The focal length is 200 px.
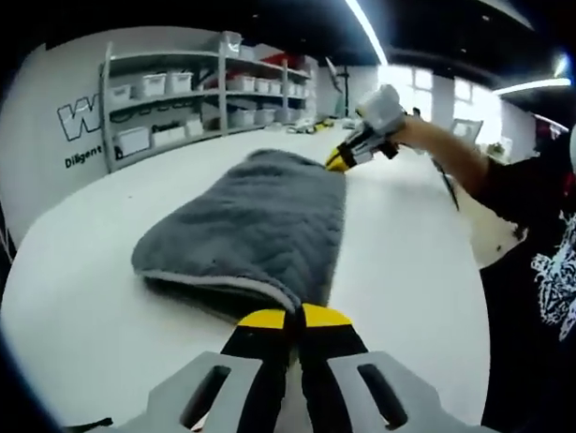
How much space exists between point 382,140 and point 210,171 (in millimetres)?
397

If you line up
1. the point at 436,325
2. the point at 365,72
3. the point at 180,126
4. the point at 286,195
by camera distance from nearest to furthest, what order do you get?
the point at 436,325
the point at 286,195
the point at 180,126
the point at 365,72

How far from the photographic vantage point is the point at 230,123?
10.223 feet

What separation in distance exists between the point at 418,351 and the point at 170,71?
331.5cm

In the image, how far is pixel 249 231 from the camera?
0.177 metres

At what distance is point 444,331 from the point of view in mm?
98

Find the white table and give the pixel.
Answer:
(72, 304)

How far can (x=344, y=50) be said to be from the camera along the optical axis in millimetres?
3737

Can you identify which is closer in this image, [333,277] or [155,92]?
[333,277]

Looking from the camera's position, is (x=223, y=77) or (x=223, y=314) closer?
(x=223, y=314)

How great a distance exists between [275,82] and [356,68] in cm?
328.0

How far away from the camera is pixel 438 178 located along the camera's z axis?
1.381ft

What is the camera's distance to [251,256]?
15.0 cm

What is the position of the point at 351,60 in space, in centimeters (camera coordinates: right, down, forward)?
(188.1, -468.3, 442.7)

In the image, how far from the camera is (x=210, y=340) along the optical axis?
112 millimetres

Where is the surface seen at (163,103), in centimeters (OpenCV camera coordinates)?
(-170.7, -154.6, 202.5)

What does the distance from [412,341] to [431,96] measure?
6.349 meters

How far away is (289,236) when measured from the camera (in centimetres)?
17.5
